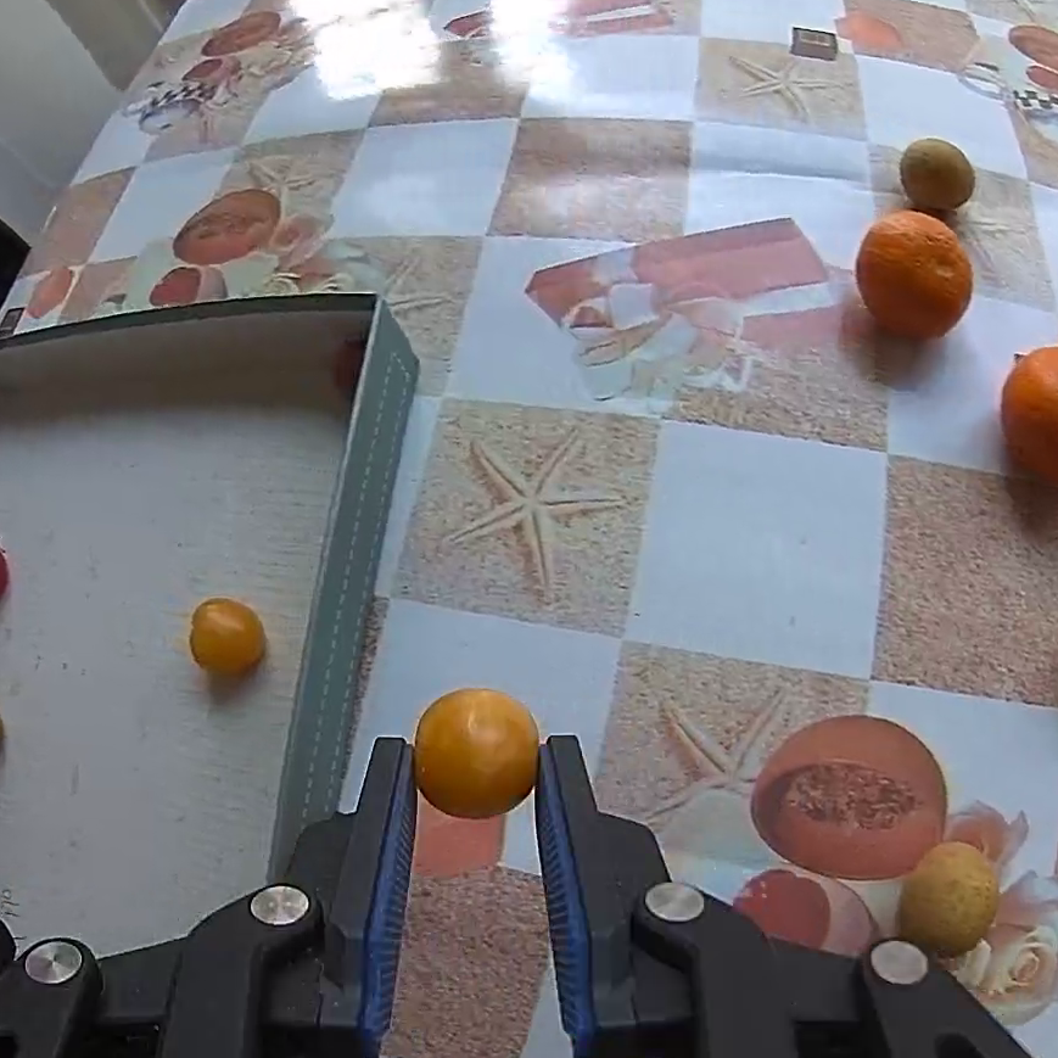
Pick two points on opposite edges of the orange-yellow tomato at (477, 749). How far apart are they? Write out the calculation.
True span ~ 2.1 cm
Opposite edges: (477, 689), (477, 817)
Apparent span = 817 - 689 = 128 px
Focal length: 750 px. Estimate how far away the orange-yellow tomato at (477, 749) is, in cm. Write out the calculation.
Depth = focal length * true span / apparent span = 750 * 2.1 / 128 = 12.3 cm
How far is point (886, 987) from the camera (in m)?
0.061
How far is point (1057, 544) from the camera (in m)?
0.161
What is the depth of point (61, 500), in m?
0.251
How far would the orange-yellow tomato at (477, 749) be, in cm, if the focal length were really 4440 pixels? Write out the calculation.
Depth = focal length * true span / apparent span = 4440 * 2.1 / 128 = 72.8 cm
